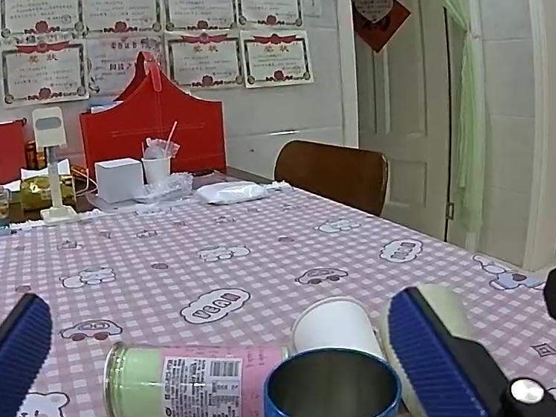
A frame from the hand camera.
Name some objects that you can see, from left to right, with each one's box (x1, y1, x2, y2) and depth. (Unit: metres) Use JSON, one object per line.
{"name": "red gift box", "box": [80, 52, 226, 174], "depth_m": 1.256}
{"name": "small white box", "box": [95, 158, 144, 204], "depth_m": 1.065}
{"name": "white cup", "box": [142, 156, 171, 185], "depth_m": 1.108}
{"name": "brown chair", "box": [274, 140, 389, 216], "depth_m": 1.035}
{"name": "white cup", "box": [292, 297, 387, 362], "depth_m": 0.343}

